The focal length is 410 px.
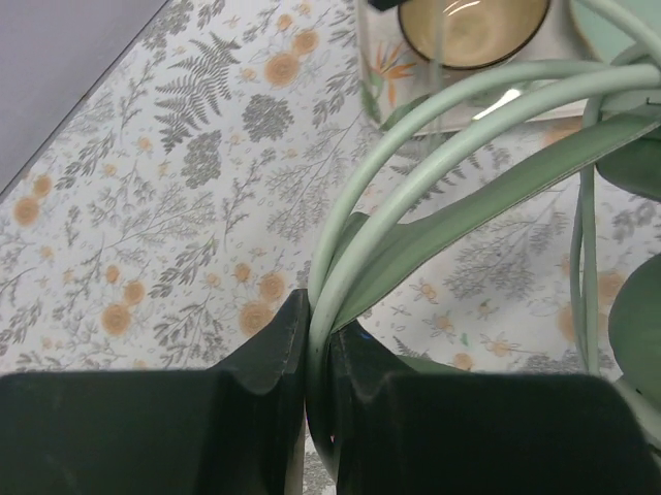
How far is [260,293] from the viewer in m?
0.452

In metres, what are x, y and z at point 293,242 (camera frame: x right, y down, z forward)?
(-0.031, -0.009, 0.448)

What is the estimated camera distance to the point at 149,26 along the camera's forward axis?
1.685 ft

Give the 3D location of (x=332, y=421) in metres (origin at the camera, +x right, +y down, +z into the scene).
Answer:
(0.003, 0.046, 0.108)

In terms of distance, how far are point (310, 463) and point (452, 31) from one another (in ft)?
1.548

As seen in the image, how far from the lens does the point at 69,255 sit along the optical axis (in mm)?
514

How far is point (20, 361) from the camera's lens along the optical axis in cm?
52.0

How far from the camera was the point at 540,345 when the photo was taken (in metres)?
0.385

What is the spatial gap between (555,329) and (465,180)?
168 millimetres

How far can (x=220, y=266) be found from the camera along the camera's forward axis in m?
0.466

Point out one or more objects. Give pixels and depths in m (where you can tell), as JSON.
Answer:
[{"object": "bowl", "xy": [470, 26], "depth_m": 0.405}, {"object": "band", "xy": [471, 210]}]

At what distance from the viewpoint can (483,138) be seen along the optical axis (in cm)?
10.0

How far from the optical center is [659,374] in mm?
174

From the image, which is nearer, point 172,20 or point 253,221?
point 253,221

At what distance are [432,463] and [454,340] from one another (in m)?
0.400

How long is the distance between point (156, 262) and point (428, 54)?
37.6 centimetres

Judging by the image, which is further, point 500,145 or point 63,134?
point 63,134
